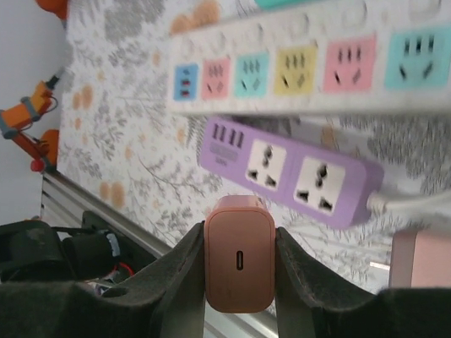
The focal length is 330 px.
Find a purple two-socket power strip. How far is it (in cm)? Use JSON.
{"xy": [291, 170], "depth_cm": 24.8}
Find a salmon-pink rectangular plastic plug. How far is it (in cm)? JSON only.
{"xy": [237, 269], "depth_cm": 12.8}
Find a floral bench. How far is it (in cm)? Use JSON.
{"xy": [126, 159], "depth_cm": 46.1}
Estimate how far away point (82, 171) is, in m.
0.556
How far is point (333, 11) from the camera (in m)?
0.221
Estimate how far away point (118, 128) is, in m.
0.472
